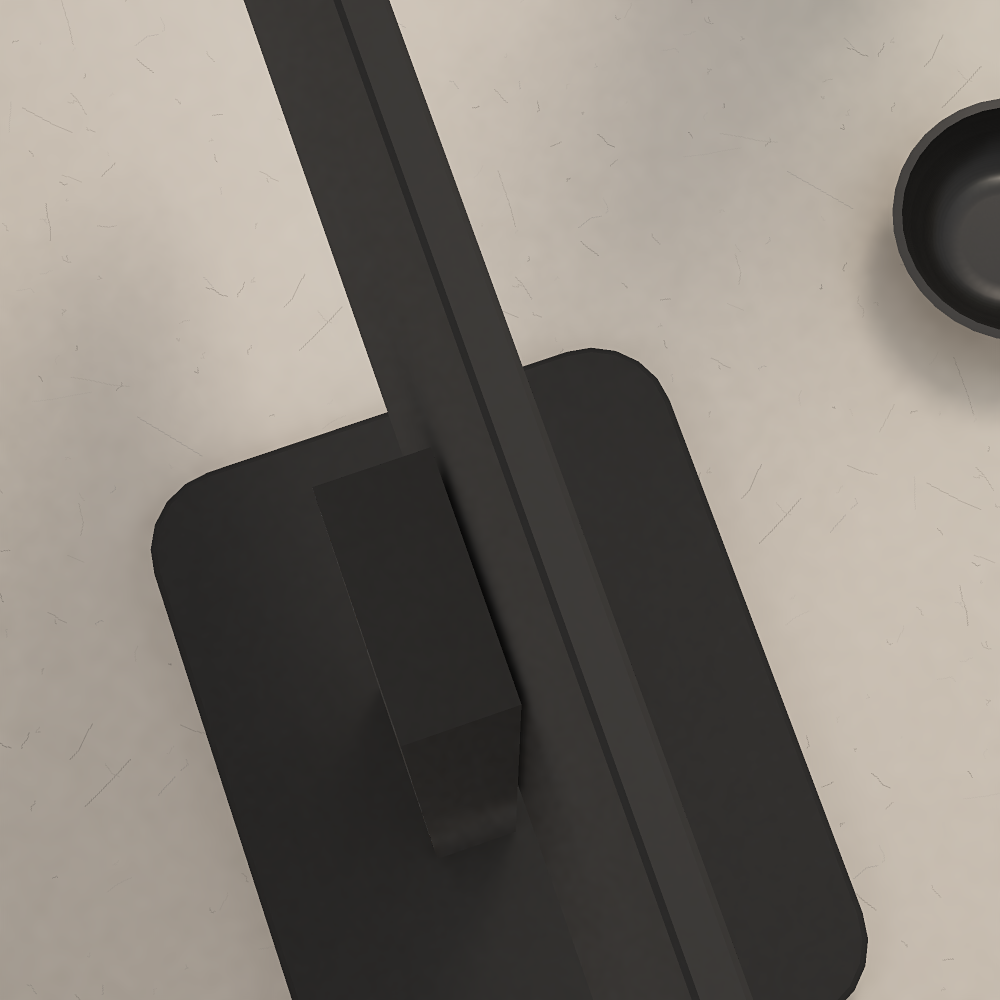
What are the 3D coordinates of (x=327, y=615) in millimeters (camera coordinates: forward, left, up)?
(763, 53, -36)

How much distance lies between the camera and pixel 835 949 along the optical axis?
74.0 centimetres

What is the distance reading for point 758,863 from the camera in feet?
2.447

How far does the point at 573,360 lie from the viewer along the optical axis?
0.781m

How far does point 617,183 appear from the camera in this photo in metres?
0.805

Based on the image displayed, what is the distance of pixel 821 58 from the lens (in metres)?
0.814

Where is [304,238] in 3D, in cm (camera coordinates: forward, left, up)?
(80.1, 6.3, 8.5)

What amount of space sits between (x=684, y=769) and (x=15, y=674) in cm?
20.9

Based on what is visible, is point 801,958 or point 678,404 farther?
point 678,404

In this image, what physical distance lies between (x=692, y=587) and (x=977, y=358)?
12.1 cm

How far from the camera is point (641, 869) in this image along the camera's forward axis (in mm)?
352

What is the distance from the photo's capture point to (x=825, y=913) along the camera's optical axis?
2.436ft

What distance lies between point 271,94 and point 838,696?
268 mm

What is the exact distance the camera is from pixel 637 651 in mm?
760

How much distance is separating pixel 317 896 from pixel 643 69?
0.288 meters

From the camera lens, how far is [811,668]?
2.523 ft

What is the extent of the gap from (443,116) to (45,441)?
0.167 metres

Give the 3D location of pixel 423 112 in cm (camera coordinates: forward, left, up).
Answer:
(37.0, 1.1, 5.8)

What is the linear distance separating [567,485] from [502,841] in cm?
11.2
